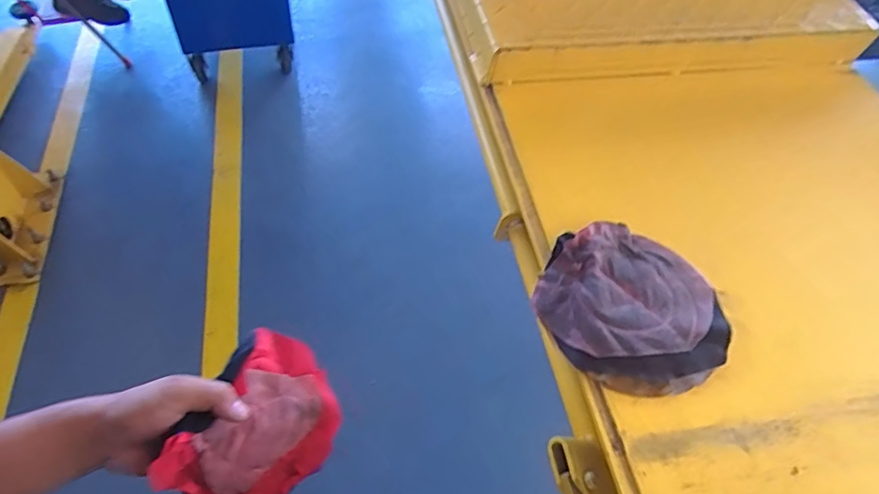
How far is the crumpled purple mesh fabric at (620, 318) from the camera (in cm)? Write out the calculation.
Endpoints: (544, 268), (724, 364)
Physical size ≈ 18.6 cm
Size in pixels = sqrt((724 - 544)^2 + (364 - 268)^2) = 204 px
Focal length ≈ 520 px
Depth = focal length * physical size / size in pixels = 520 * 18.6 / 204 = 47.4 cm
